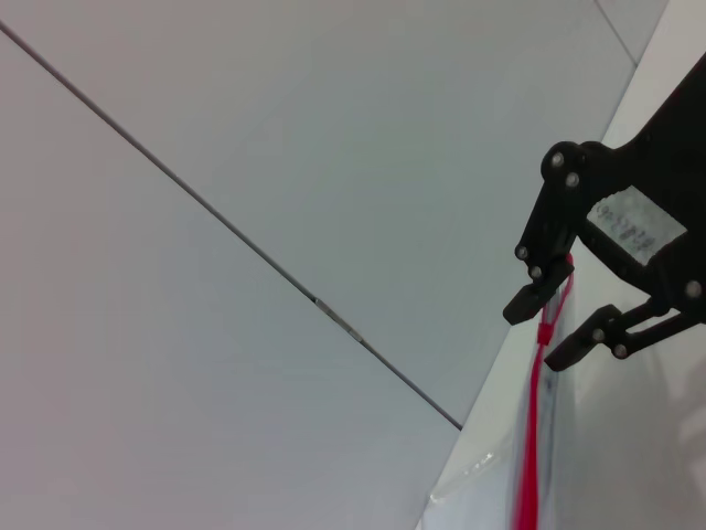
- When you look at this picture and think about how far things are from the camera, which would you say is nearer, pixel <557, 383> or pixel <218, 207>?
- Pixel <218, 207>.
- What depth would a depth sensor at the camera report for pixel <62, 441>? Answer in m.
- Around 0.338 m.
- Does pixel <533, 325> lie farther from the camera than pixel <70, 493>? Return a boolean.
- True
